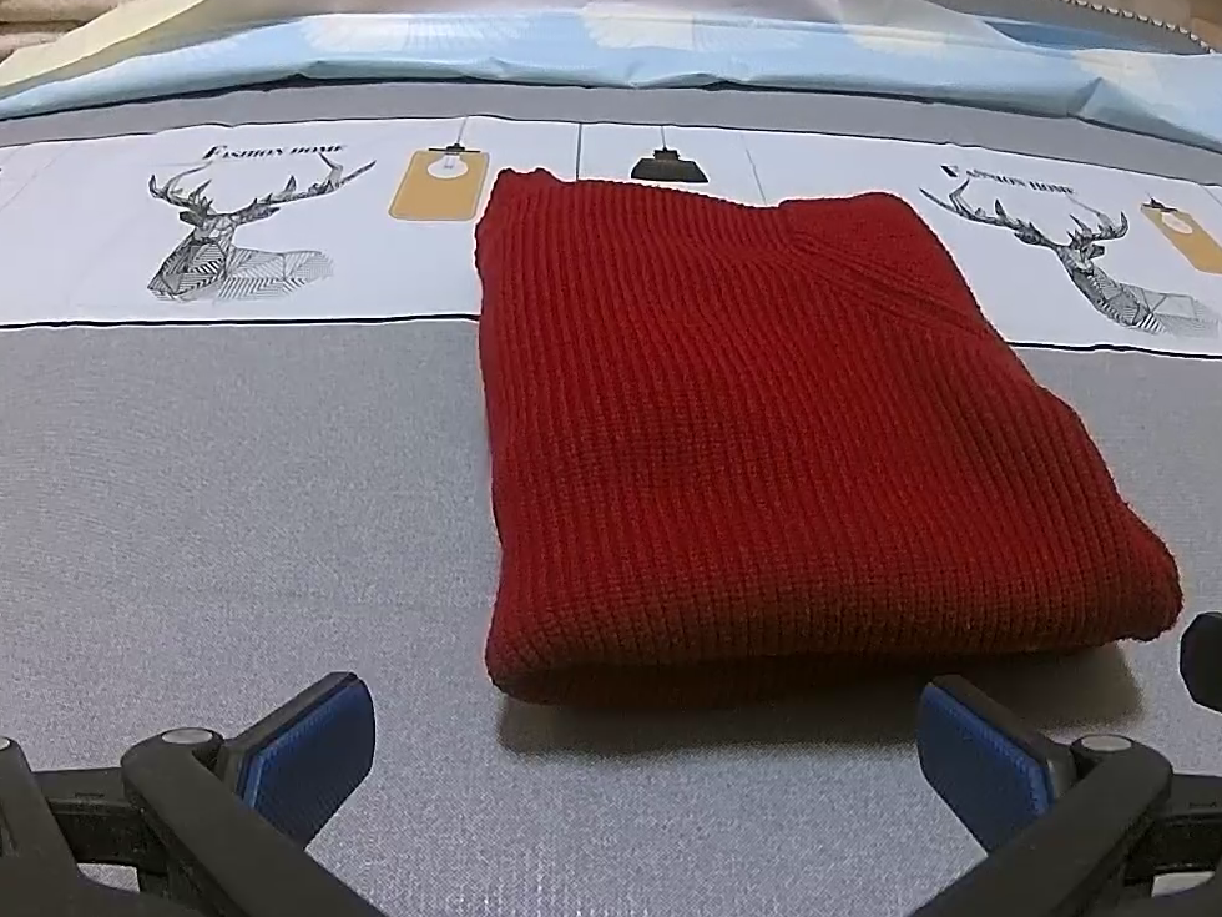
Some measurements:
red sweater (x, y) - column 763, row 441
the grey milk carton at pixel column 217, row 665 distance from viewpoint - No grey milk carton visible.
